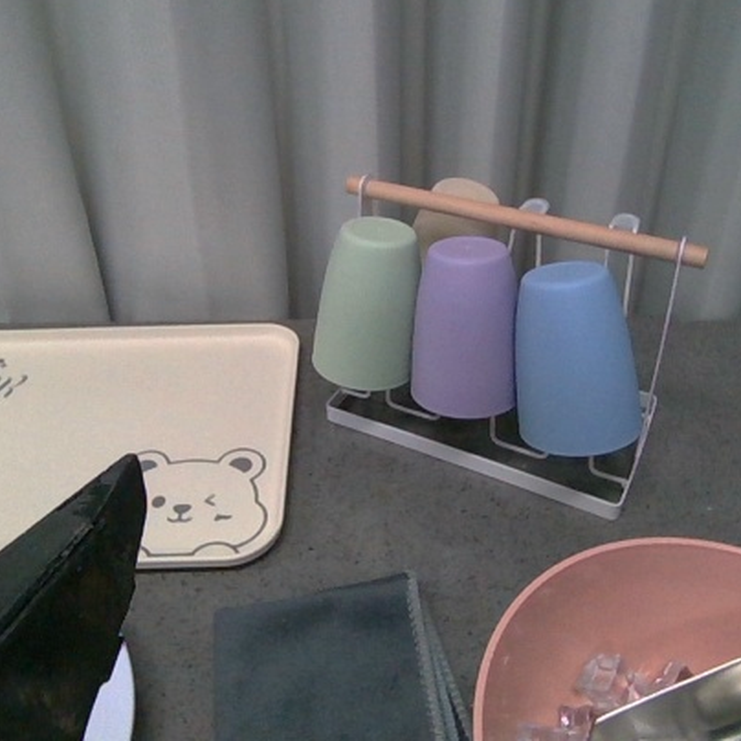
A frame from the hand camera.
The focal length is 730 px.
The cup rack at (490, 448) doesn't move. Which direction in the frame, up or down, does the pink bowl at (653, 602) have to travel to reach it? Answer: up
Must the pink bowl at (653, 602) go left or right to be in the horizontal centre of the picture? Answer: left
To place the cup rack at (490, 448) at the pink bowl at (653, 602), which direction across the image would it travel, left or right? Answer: right
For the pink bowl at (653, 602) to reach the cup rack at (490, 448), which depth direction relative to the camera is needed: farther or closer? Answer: farther
